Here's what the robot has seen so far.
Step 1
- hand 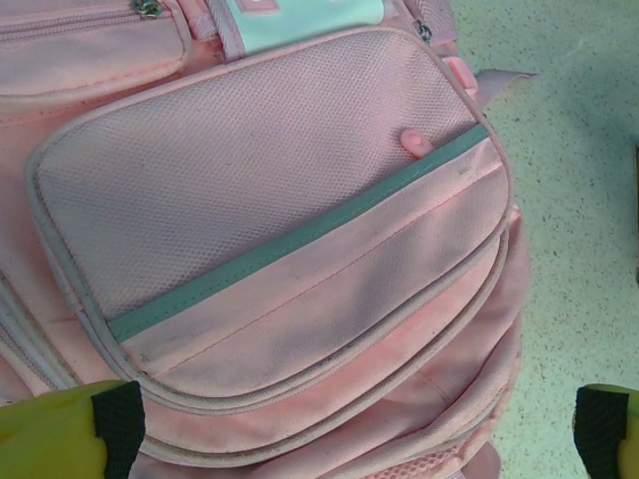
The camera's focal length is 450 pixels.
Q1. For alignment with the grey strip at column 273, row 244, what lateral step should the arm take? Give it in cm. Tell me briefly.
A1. Maybe 3.7cm left.

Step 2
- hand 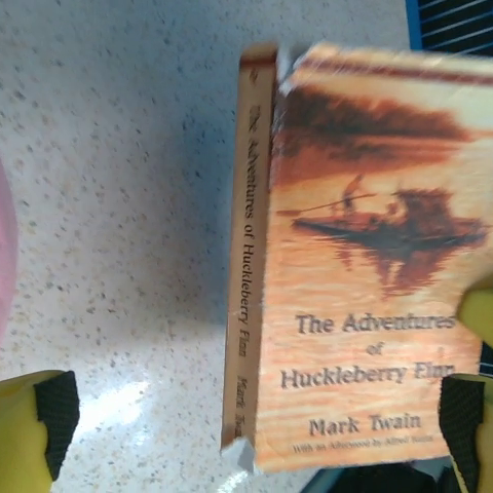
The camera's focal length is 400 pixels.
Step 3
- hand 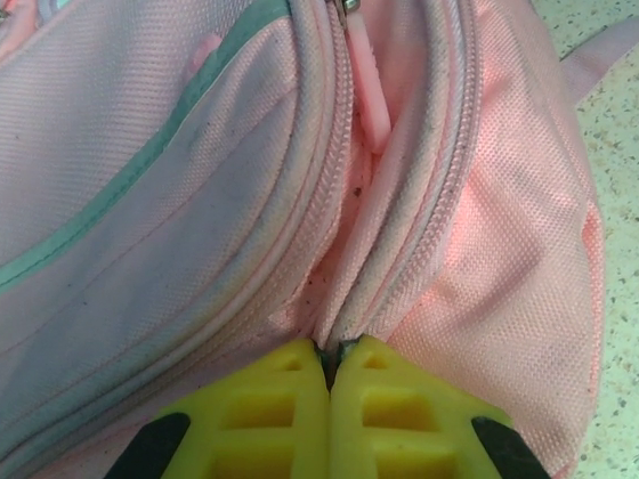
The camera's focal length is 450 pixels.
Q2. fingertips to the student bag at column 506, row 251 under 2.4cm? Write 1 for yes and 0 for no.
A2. 0

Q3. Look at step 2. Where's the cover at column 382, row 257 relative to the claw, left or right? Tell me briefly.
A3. Right, no doubt.

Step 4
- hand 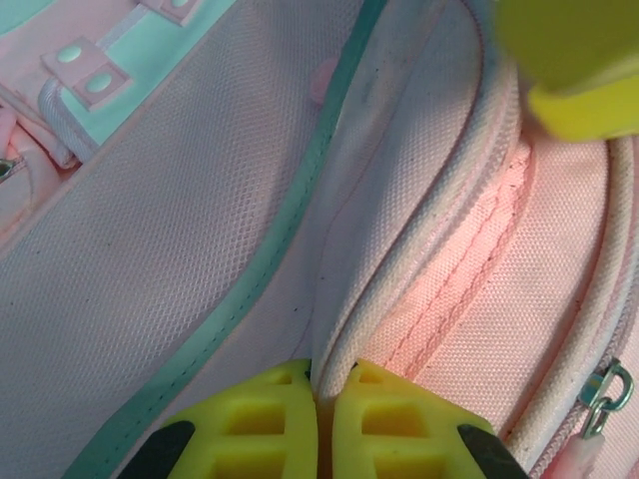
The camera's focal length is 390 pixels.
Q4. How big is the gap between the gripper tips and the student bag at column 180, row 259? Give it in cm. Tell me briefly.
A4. It's 5.8cm.

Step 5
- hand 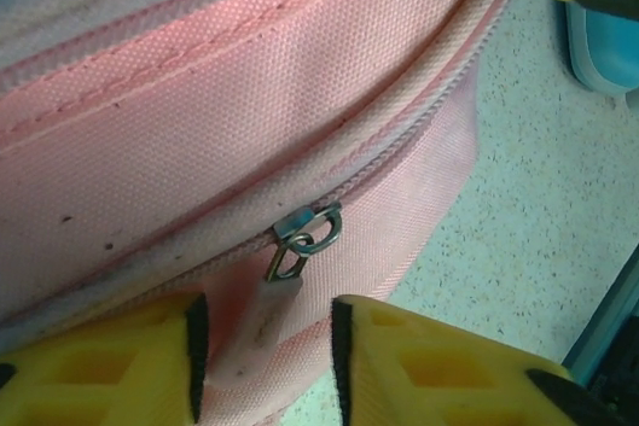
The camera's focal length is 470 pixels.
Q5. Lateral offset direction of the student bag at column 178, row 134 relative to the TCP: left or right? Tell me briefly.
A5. Left.

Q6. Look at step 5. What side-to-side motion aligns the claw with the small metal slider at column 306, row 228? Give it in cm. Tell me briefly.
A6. Maybe 0.6cm right.

